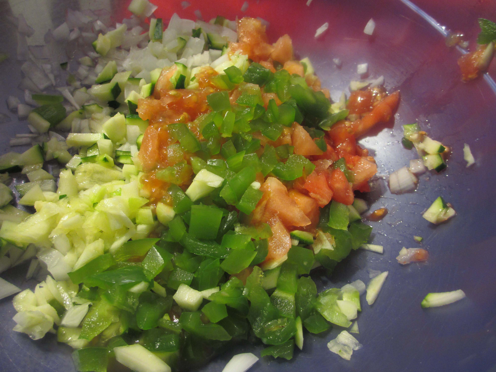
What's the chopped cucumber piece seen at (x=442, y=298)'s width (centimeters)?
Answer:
My estimate is 0.5 cm.
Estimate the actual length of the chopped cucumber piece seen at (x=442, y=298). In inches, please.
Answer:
It comes to about 0.7 in.
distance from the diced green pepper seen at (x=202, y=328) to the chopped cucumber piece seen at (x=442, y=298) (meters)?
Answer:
It's about 0.088 m.
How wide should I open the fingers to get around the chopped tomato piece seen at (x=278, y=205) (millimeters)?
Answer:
The chopped tomato piece seen at (x=278, y=205): about 13 mm.
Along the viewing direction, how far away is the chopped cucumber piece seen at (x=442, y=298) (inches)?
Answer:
Maybe 5.4 in.
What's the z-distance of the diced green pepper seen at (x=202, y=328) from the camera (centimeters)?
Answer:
I'd say 12.7 cm.
